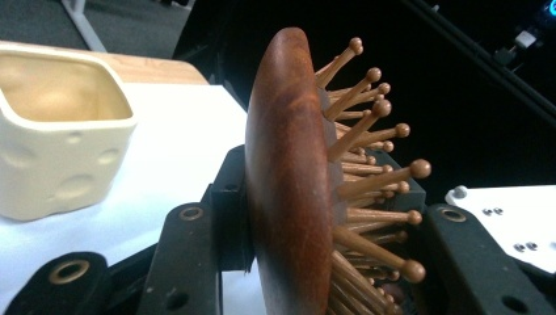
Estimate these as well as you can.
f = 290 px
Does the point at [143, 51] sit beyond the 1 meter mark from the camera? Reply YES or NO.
YES
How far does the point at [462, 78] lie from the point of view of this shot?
0.878 meters
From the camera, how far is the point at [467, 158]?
0.922 meters
